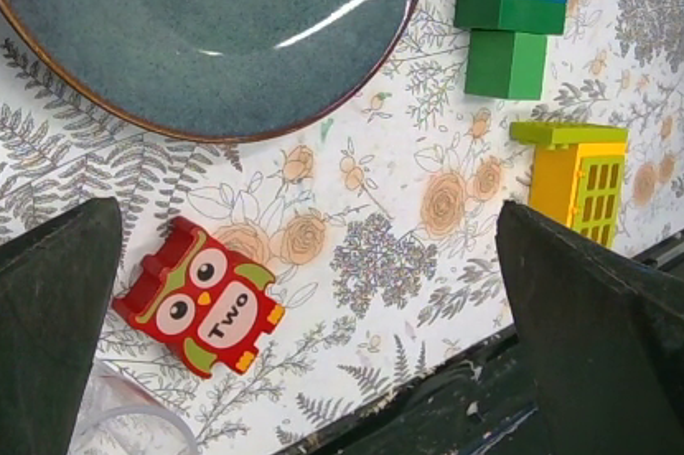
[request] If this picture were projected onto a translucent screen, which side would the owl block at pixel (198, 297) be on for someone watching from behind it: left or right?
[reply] Right
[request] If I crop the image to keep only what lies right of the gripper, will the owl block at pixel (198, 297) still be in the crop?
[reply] No
